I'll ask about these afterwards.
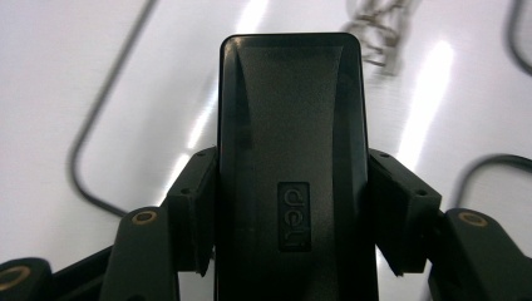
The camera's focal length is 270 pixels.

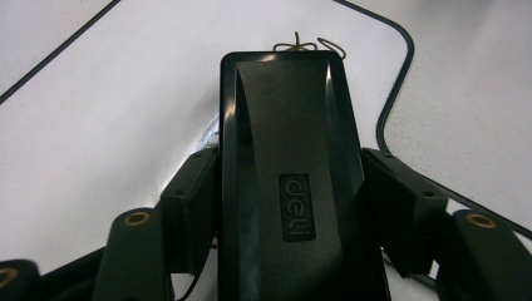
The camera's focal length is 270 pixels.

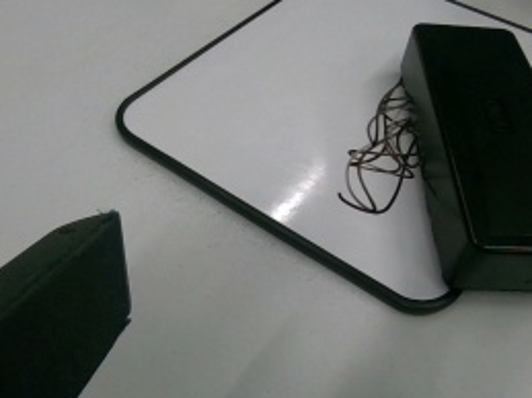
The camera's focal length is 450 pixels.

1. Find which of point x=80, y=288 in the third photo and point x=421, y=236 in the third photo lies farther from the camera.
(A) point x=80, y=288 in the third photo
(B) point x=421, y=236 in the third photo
B
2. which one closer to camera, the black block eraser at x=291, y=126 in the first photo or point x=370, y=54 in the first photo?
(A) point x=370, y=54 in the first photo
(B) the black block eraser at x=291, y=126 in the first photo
B
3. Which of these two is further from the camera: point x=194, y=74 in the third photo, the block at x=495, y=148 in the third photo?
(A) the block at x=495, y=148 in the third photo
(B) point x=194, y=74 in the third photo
B
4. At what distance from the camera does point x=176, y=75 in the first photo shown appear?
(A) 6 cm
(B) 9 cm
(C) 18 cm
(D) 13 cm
D
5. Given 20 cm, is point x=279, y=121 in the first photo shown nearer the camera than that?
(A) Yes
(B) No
A
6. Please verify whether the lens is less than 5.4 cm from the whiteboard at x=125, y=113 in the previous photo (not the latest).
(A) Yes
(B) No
B
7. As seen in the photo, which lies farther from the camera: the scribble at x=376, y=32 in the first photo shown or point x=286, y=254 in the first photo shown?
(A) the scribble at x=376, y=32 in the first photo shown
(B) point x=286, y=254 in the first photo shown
A
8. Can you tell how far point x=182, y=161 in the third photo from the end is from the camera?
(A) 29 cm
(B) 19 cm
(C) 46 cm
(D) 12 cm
D
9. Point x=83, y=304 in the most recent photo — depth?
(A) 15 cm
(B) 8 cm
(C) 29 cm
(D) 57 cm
B
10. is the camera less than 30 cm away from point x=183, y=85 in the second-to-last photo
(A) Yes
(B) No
A
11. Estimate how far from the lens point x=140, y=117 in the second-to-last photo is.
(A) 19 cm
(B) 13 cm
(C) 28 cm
B
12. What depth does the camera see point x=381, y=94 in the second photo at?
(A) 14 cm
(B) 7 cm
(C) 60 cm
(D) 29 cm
A
